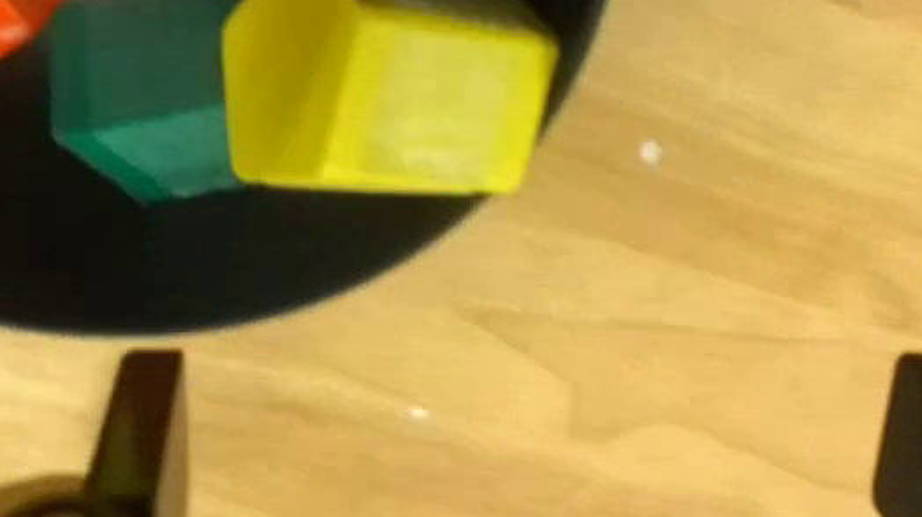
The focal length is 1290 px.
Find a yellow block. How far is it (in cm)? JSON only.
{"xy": [391, 57], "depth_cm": 18.2}
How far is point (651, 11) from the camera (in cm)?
26.9
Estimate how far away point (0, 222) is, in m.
0.245
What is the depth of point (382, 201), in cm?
22.9
